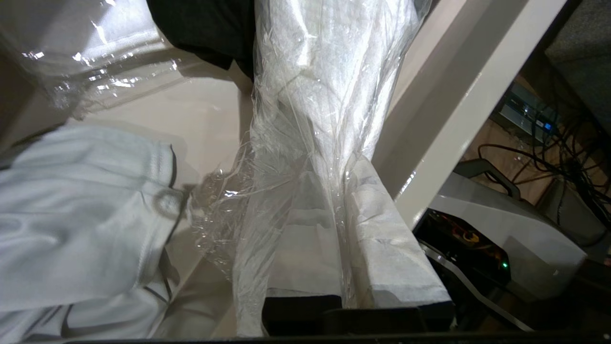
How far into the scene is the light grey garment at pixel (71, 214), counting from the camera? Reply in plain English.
The light grey garment at pixel (71, 214) has a depth from the camera of 25.9 cm.
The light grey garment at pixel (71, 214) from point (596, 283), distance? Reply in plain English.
The distance of the light grey garment at pixel (71, 214) from point (596, 283) is about 95.8 cm.
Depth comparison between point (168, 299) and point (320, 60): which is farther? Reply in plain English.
Between point (168, 299) and point (320, 60), the more distant from the lens is point (168, 299).
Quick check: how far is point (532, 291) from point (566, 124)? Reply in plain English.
The estimated distance from point (566, 124) to point (532, 291) is 49.5 cm.
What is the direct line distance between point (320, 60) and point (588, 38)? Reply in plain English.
The distance from point (320, 60) to point (588, 38) is 81.3 cm.
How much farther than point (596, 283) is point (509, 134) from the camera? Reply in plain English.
The range offset of point (509, 134) beyond point (596, 283) is 20.6 cm.
